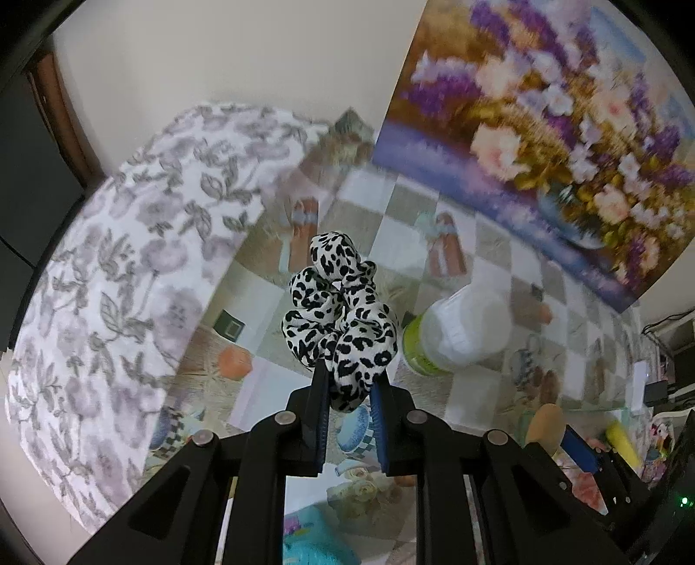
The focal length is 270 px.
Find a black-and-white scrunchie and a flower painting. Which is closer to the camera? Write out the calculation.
Black-and-white scrunchie: pixel (343, 326), depth ≈ 11.4 cm
Flower painting: pixel (469, 122), depth ≈ 24.5 cm
Compare the depths: 11.4 < 24.5
Closer: black-and-white scrunchie
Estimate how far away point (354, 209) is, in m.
0.298
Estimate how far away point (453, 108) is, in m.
0.238
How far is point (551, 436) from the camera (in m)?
0.139
